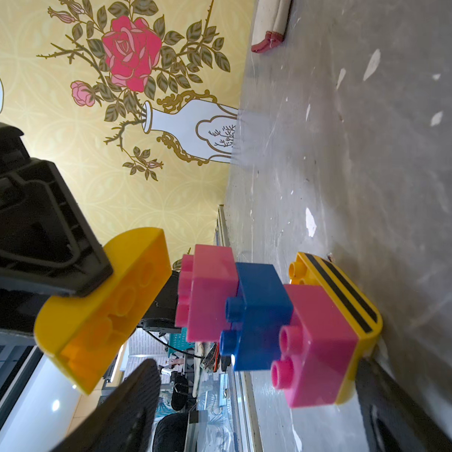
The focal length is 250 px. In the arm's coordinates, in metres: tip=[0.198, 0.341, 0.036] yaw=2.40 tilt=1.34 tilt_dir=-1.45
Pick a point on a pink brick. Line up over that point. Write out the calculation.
Pink brick: pixel (319, 344)
Spot straight below the gripper: (255, 372)
Error right in the picture ≈ 0.022 m
Error up in the picture ≈ 0.012 m
Picture right, in the arm's axes = (cos(yaw), sin(yaw)) = (cos(2.40), sin(2.40)) = (-0.737, 0.675)
Picture up, in the arm's axes = (-sin(yaw), cos(yaw)) = (-0.675, -0.737)
Move = error right × picture right + error up × picture up = 0.022 × (-0.737, 0.675) + 0.012 × (-0.675, -0.737) = (-0.024, 0.006) m
Goal = tip + move = (0.198, 0.341) + (-0.024, 0.006) = (0.174, 0.347) m
Length of the move = √((-0.024)² + 0.006²) = 0.025 m
Lined up before moving (within 0.02 m)? 0.025 ≥ 0.02, so no
